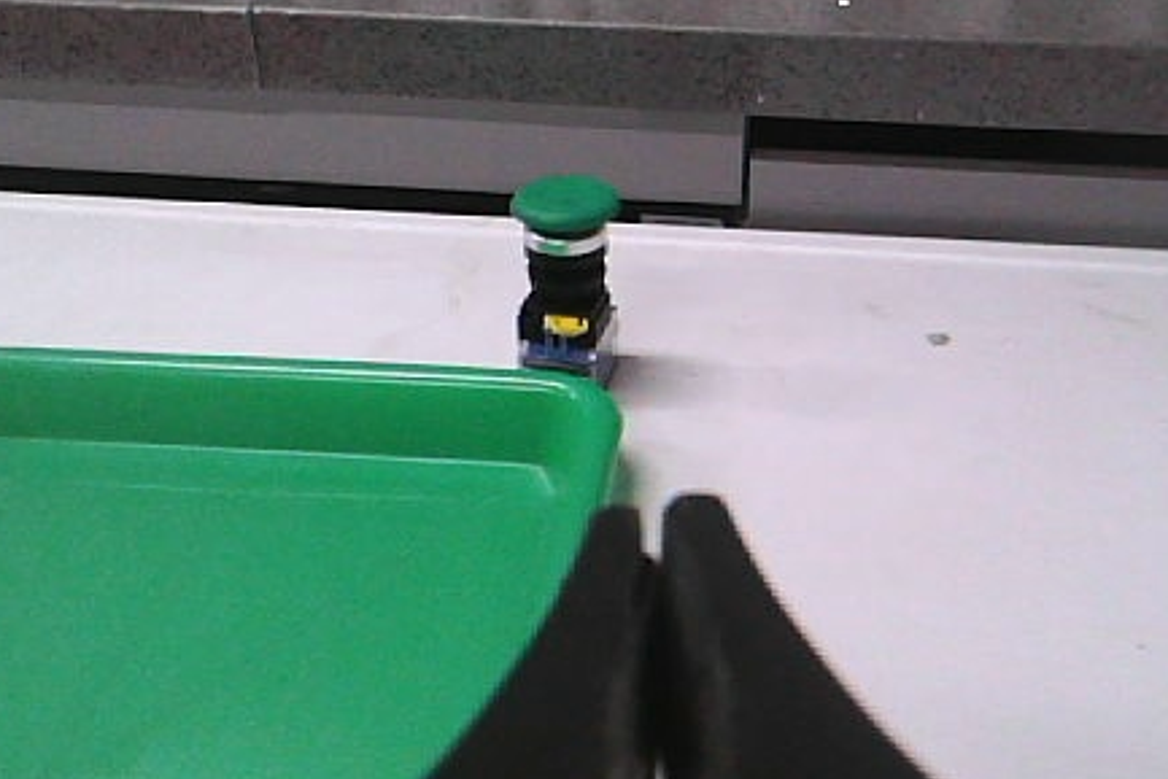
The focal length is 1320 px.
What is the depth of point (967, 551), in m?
0.402
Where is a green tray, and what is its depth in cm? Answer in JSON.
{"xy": [149, 624], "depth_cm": 37.4}
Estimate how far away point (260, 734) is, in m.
0.339
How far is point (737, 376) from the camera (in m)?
0.495
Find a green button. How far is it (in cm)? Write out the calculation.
Location: (562, 203)
Endpoints: (513, 206), (619, 206)
Size in pixels = 619 − 513 = 106 px
True size ≈ 3.6 cm
Depth = focal length × true size ÷ size in pixels = 1320 × 3.6 ÷ 106 = 44.8 cm
